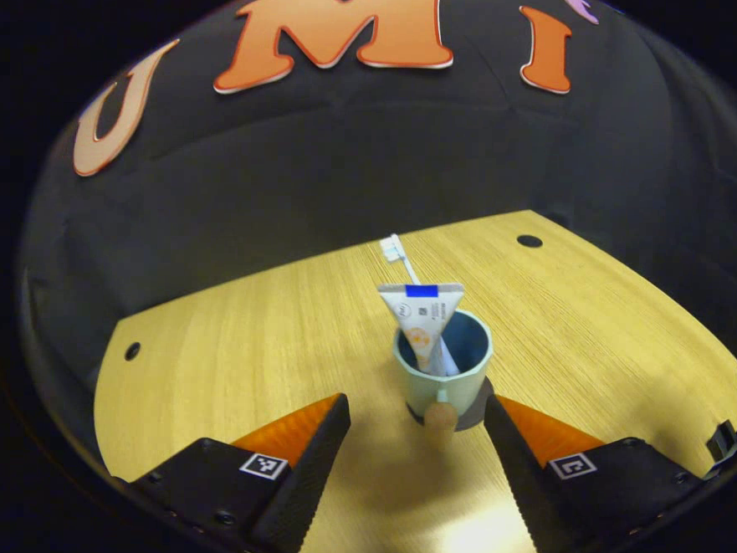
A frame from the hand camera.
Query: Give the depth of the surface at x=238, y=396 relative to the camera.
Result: 26.1 cm
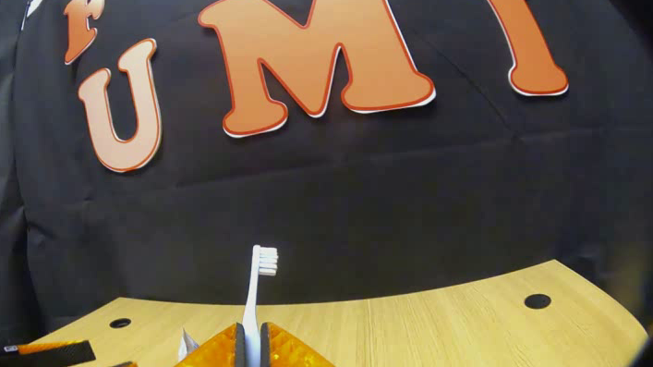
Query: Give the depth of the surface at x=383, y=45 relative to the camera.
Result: 41.6 cm
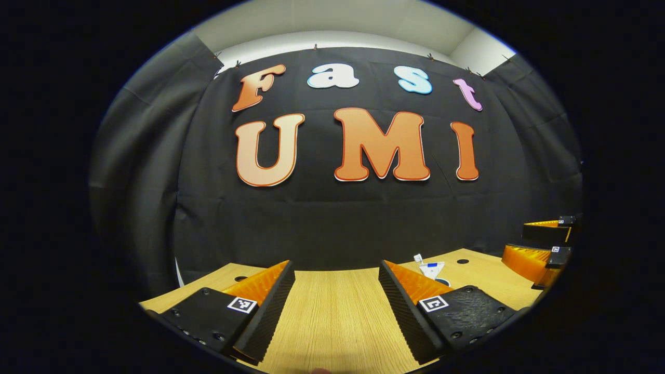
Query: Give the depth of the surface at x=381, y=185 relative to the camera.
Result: 61.5 cm
